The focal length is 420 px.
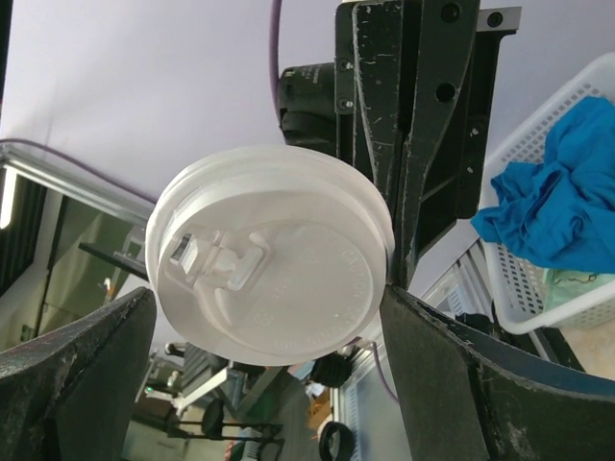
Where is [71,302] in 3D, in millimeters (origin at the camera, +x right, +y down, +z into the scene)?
(-2600, 788, 4378)

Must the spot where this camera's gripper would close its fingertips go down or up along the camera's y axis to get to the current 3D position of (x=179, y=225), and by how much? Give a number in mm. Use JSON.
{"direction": "up", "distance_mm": 23}

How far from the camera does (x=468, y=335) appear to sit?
0.100 meters

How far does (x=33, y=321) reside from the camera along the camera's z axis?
422.0cm

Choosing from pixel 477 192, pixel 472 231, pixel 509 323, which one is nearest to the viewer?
pixel 477 192

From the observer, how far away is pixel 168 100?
2.334ft

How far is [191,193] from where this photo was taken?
0.405ft

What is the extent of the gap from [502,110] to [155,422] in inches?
182.89

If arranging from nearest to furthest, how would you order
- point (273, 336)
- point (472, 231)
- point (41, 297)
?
1. point (273, 336)
2. point (472, 231)
3. point (41, 297)

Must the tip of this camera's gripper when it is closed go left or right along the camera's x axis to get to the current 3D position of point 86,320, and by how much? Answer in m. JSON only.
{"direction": "left", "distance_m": 0.042}

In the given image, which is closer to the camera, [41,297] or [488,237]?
[488,237]

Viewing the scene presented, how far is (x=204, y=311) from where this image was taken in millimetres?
138

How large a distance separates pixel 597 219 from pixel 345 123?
43.6 cm

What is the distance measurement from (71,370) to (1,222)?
14.824 ft

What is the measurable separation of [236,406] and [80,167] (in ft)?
11.958

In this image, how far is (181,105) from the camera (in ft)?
2.344

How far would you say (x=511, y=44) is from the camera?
0.649 m

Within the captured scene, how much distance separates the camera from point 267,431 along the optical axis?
3531 mm

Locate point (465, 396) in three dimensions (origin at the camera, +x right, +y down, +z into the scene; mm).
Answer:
(32, 33, 85)

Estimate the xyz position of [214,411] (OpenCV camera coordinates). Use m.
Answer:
(-0.830, 1.613, 3.630)

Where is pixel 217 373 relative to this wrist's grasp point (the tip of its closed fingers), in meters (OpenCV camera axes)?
(-0.159, 0.253, 0.638)

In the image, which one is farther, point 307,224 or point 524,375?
point 307,224

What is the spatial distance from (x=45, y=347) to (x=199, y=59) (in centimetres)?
67.1

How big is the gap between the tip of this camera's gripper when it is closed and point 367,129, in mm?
78

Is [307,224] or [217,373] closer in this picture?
[307,224]

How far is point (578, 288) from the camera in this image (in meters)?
0.578

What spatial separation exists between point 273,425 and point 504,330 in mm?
3345
